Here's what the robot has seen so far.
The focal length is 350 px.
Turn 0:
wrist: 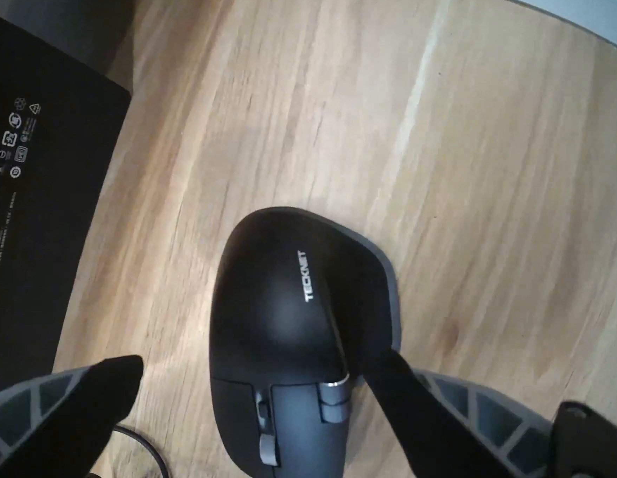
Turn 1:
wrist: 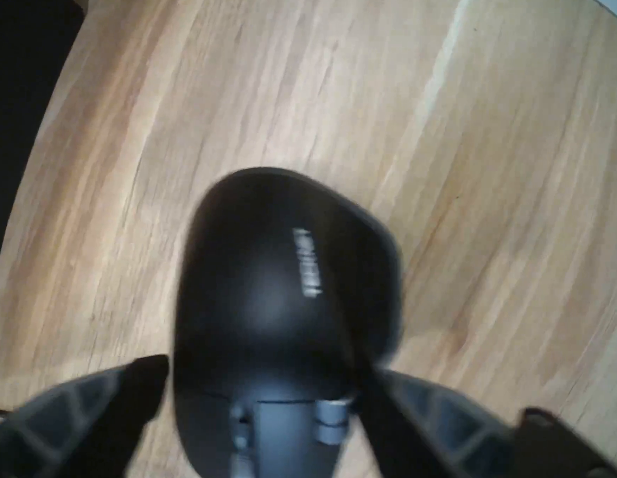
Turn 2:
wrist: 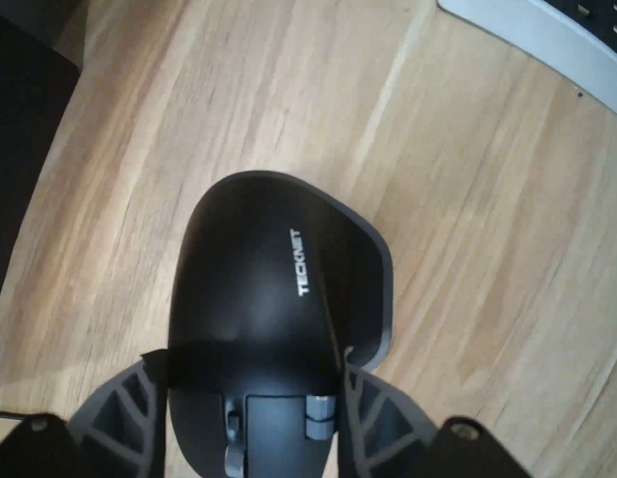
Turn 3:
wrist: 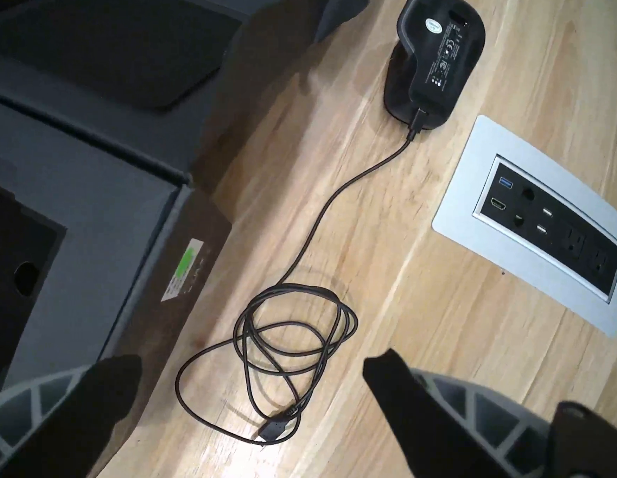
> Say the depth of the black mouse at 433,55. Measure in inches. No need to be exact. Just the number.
11
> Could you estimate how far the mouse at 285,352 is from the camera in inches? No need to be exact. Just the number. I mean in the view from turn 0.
4
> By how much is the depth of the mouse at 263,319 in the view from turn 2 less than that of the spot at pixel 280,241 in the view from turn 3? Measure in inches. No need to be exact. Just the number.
8
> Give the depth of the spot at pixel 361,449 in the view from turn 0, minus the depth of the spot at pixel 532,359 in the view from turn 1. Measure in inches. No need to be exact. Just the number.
1
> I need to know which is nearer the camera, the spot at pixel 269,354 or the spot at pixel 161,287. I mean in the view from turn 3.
spot at pixel 161,287
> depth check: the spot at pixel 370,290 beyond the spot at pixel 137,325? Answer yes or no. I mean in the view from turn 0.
No.
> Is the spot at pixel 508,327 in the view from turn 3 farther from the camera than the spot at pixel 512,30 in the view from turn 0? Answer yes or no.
Yes.
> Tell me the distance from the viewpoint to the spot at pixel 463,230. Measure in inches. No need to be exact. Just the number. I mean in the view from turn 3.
12
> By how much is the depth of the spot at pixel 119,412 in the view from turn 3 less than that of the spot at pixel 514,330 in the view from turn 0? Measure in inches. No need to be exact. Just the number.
2
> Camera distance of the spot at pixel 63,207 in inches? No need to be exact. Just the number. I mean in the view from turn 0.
6
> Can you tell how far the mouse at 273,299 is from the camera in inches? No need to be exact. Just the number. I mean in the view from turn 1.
4
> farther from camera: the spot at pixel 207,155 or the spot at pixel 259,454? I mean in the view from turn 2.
spot at pixel 207,155
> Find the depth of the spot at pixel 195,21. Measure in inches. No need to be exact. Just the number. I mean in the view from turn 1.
5
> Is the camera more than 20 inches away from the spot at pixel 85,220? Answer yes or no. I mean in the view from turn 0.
No.
